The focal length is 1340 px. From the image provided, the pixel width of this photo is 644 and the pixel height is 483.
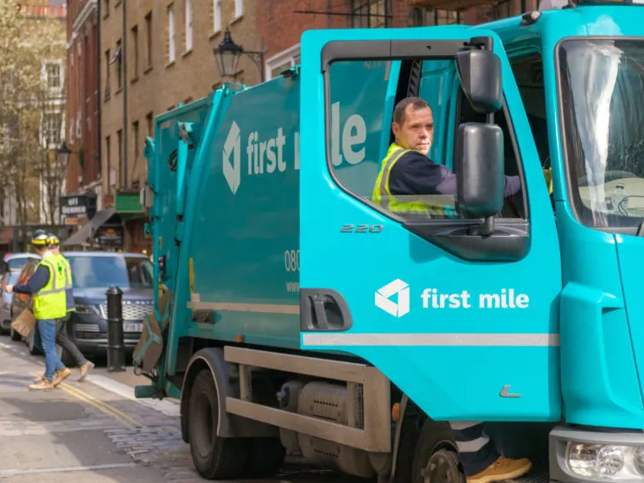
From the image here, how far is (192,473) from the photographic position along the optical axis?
386 inches

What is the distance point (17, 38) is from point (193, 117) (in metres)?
51.1

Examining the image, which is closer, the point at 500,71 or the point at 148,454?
the point at 500,71

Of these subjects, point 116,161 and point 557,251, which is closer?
point 557,251

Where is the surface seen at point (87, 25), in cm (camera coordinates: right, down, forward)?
(-914, -843, 5237)

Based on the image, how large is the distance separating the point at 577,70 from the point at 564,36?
17cm

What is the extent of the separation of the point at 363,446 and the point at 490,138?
2.03 meters

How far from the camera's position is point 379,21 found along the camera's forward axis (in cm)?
2240

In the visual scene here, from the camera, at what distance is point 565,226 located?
557 cm

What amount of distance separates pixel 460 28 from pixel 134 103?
37.0 metres

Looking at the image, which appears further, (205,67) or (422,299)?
(205,67)

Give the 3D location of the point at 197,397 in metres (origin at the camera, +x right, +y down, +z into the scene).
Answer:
(-0.89, 1.12, 9.62)

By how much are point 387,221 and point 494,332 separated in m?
0.70

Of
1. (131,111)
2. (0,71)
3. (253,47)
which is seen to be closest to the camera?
(253,47)

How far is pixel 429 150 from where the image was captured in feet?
21.1

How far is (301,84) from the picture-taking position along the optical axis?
244 inches

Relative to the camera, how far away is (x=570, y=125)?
5683mm

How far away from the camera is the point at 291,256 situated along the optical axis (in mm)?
7731

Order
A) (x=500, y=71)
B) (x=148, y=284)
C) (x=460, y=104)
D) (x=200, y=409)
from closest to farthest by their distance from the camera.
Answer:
(x=500, y=71) → (x=460, y=104) → (x=200, y=409) → (x=148, y=284)

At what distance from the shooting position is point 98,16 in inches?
1940

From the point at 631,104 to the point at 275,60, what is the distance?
21.3 meters

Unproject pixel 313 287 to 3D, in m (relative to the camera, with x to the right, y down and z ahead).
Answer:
(-0.04, 0.20, 5.92)

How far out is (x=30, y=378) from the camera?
18.2m
